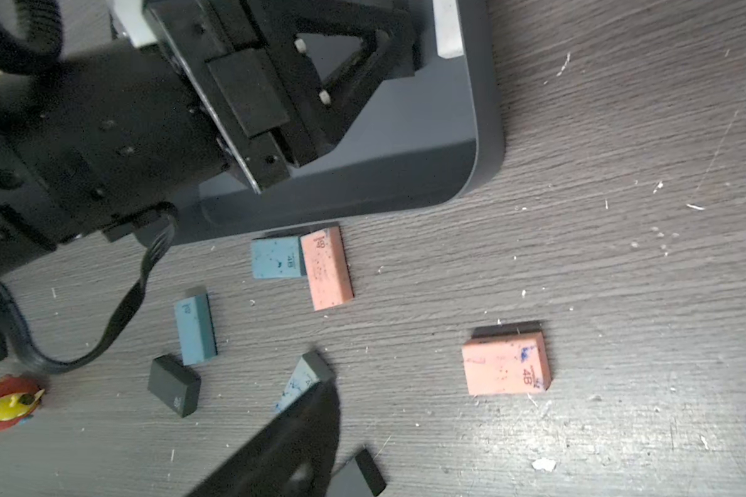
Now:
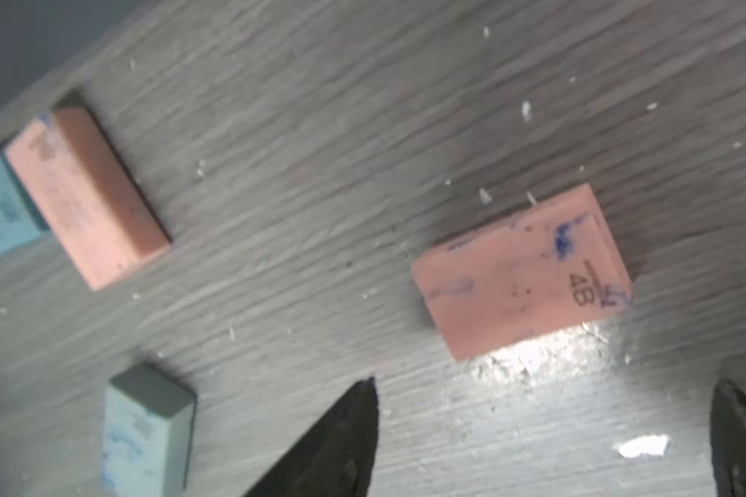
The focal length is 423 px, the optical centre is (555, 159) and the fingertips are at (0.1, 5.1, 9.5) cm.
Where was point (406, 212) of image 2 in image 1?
[464, 319]
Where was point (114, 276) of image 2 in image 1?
[327, 306]
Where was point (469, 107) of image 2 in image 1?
[501, 284]
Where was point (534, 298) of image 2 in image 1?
[508, 375]
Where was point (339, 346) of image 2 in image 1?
[416, 372]
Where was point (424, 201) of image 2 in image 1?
[473, 317]
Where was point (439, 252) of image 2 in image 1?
[474, 342]
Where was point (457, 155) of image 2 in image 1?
[492, 302]
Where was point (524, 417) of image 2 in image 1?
[493, 433]
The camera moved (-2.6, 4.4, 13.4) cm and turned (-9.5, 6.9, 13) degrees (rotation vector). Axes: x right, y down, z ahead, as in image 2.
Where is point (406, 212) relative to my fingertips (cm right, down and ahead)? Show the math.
Same point in image 1: (464, 319)
Lens distortion: small, but non-square pixels can throw off triangulation
Depth by eye ≈ 10.4 cm
Right of the camera = (x - centre x) × depth / focal length = (406 - 555) × 10.4 / 423 = -3.7 cm
Down from the camera = (y - centre y) × depth / focal length = (212 - 159) × 10.4 / 423 = 1.3 cm
Offset = (right, down, depth) - fingertips = (-3.7, 1.3, 10.4) - (0.1, 5.1, 9.5) = (-3.8, -3.8, 0.9) cm
Between the fingers? no
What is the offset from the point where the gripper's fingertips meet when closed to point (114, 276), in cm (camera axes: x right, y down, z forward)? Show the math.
Same point in image 1: (327, 306)
Lens distortion: small
With the camera's turn undone = (327, 306) rotated by (9.5, -6.9, -13) degrees = (304, 292)
Disparity in x = 304 - 114 = 190 px
Pixels from centre = 304 - 555 = -251 px
Depth = (focal length × move right - pixels from centre × move ahead) / disparity = (423 × (-2.6) - (-251) × 13.4) / 190 = (-1099.8 - (-3363.4)) / 190 = 2263.6 / 190 = 11.9 cm
Right of the camera ≈ -12.5 cm
Down from the camera ≈ 3.1 cm
Offset = (right, down, depth) - fingertips = (-12.5, 3.1, 11.9) - (0.1, 5.1, 9.5) = (-12.6, -2.0, 2.4) cm
Between the fingers? no
